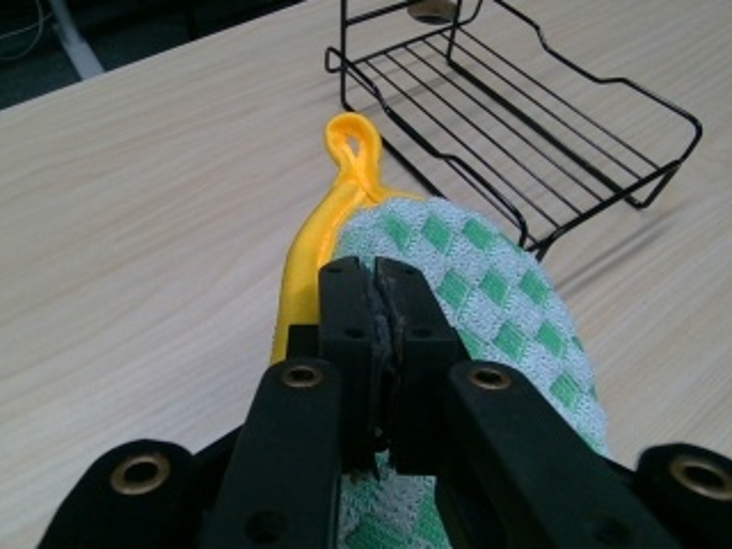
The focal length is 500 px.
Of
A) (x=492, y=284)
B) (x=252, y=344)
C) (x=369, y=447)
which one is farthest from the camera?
(x=252, y=344)

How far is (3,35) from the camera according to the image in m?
1.548

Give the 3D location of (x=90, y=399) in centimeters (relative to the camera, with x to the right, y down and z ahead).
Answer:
(-14.3, 6.5, 24.5)

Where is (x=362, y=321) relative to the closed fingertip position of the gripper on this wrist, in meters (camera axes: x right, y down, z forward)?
(-0.001, 0.001, -0.028)

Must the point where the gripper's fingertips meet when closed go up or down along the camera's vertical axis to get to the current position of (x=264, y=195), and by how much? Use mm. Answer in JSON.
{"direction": "up", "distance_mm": 61}

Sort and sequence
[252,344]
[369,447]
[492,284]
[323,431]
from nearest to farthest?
[323,431] → [369,447] → [492,284] → [252,344]

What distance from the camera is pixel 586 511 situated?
52mm

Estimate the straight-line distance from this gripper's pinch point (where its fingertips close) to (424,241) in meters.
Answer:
0.045

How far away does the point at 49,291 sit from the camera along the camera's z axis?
0.917 feet

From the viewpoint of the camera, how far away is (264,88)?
0.397 meters

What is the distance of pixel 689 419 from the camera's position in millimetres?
261

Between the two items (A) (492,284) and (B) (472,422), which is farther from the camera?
(A) (492,284)

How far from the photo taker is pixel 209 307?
0.919 feet

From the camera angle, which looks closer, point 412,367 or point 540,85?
point 412,367

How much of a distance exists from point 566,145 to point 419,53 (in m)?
0.151

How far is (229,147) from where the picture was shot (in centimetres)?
35.6

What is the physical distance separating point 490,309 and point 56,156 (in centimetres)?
33.9

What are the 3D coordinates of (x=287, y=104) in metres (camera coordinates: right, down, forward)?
(-0.063, -0.134, 0.386)

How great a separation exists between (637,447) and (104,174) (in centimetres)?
36.1

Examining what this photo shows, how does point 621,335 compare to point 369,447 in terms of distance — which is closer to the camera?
point 369,447

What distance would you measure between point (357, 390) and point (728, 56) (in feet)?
1.702

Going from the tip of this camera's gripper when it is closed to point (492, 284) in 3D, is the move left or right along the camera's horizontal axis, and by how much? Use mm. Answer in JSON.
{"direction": "right", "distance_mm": 39}

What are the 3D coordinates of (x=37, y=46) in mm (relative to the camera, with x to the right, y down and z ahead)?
(-1069, -743, 1524)

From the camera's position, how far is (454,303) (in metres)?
0.147

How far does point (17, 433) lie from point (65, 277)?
94mm

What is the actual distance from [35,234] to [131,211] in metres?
0.062

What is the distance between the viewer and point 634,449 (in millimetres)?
251
